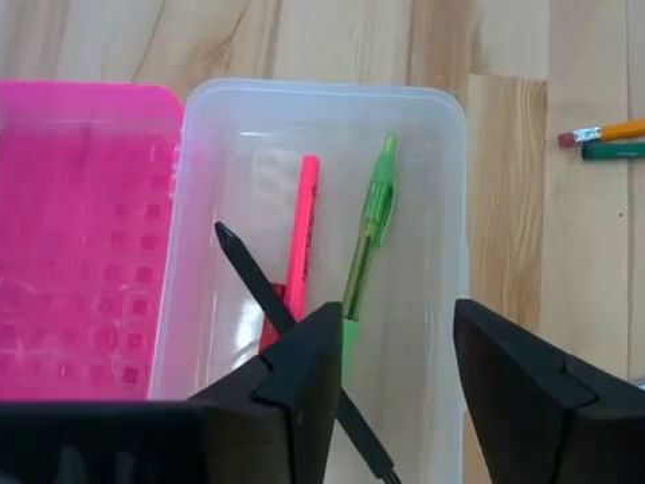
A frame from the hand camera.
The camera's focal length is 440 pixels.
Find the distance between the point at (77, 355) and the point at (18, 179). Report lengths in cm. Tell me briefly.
About 10.5 cm apart.
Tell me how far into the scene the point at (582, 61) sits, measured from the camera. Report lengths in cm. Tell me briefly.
Roughly 23.2 cm.
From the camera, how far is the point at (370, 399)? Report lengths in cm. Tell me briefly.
Close to 20.8 cm.
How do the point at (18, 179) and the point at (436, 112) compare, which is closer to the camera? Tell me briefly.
Pretty sure it's the point at (436, 112).
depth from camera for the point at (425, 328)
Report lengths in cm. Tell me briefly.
Around 21.2 cm.
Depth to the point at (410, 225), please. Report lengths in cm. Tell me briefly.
22.2 cm from the camera.
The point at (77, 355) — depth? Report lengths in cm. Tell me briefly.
The point at (77, 355) sits about 23.1 cm away.
